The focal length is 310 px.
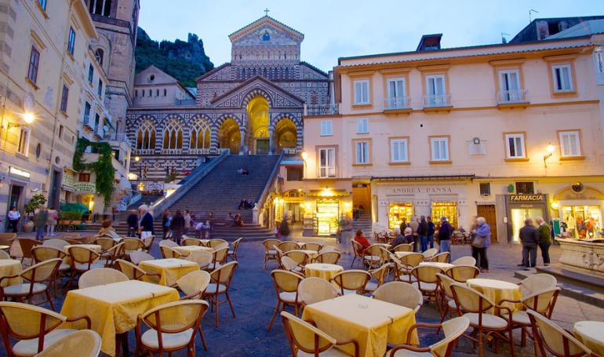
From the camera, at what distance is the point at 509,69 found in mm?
17547

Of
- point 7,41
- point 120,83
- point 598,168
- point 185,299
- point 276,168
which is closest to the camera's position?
point 185,299

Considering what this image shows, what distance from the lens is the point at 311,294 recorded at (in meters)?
3.90

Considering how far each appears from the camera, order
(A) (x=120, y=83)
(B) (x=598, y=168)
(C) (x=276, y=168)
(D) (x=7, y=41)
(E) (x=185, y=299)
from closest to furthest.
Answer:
1. (E) (x=185, y=299)
2. (D) (x=7, y=41)
3. (B) (x=598, y=168)
4. (C) (x=276, y=168)
5. (A) (x=120, y=83)

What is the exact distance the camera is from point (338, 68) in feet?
61.3

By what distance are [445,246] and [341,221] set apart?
6.93 m

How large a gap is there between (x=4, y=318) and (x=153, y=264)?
7.94 feet

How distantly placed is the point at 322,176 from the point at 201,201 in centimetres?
734

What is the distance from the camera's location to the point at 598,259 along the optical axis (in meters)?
6.34

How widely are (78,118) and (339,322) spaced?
74.5ft

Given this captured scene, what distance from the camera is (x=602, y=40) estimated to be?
17062 millimetres

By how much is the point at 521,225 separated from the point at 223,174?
1906cm

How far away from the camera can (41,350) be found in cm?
274

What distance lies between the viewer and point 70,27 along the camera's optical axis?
55.0 ft

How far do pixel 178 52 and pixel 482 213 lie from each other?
7635cm

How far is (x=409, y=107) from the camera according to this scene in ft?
59.0

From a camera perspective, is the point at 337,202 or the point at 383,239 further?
the point at 337,202

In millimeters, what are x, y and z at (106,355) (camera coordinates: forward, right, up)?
(3615, -2260, -2047)

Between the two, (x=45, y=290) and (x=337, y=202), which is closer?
(x=45, y=290)

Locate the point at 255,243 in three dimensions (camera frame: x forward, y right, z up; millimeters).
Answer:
(13945, -2079, -2900)

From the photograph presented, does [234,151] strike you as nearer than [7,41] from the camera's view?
No

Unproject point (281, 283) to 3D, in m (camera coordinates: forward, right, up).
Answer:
(4.72, -0.31, -1.58)

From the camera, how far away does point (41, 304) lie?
5.02m
